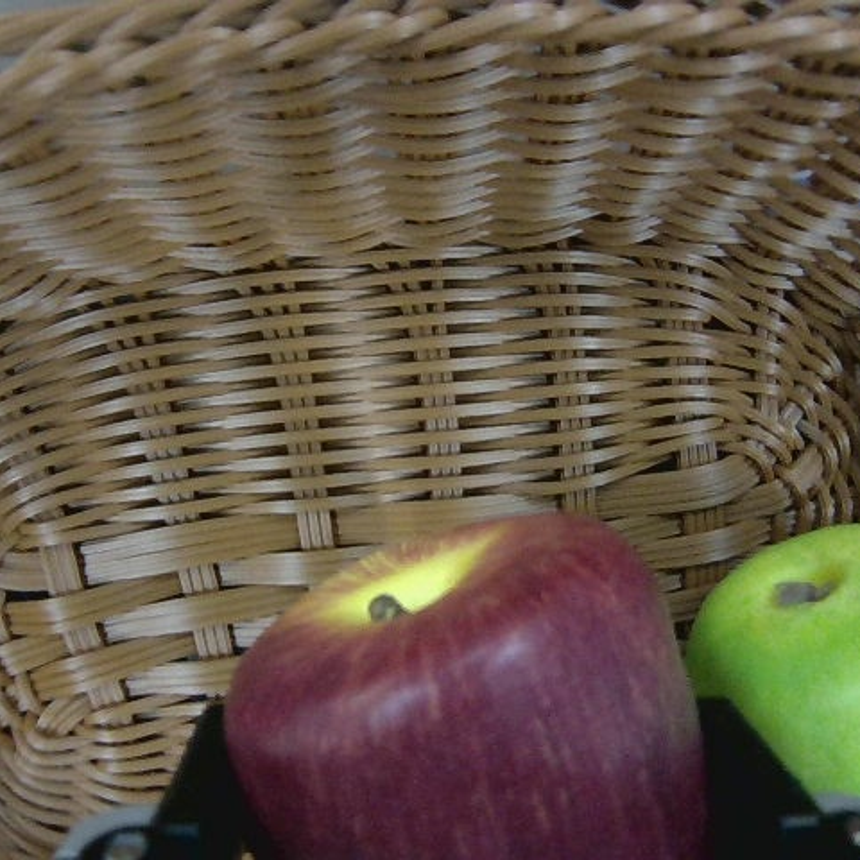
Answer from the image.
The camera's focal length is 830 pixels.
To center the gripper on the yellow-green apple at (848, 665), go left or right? From what I can see, right.
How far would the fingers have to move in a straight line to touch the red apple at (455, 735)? That's about 1.8 inches.
